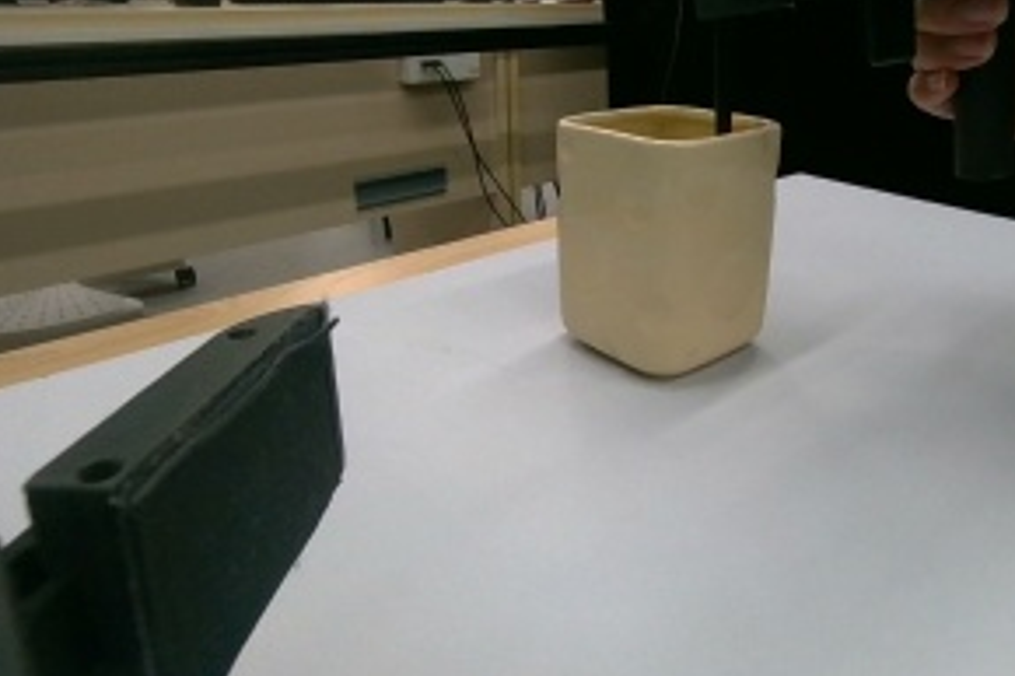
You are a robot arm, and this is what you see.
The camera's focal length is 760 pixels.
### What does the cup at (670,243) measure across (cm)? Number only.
9.6

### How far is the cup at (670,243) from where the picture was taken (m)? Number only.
0.314

